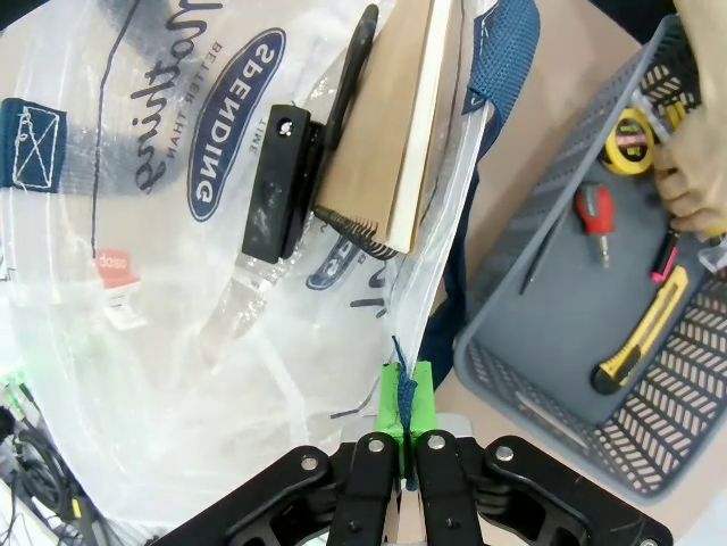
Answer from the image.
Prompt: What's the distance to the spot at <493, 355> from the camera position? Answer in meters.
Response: 0.336 meters

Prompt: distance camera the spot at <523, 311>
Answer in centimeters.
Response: 33.1 centimeters

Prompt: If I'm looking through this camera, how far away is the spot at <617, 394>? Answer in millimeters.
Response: 323 millimeters

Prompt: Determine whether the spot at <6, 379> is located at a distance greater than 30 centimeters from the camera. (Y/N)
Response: Y

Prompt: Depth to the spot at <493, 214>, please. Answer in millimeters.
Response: 329 millimeters

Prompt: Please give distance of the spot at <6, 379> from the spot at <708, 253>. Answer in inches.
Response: 40.0 inches

